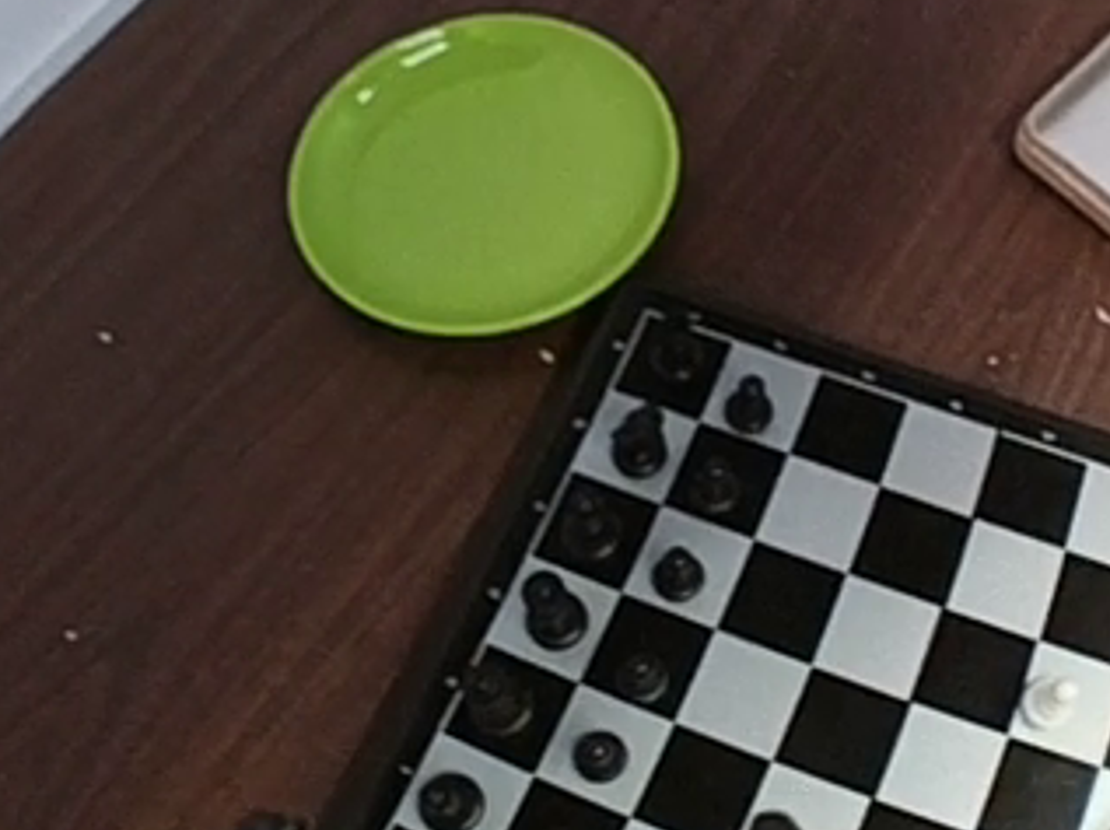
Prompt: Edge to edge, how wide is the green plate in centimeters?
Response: 15.2 cm

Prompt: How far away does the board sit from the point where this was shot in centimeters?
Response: 34.6 cm

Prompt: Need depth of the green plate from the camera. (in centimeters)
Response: 46.1 cm

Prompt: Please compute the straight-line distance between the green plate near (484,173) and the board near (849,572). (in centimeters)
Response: 20.8 cm

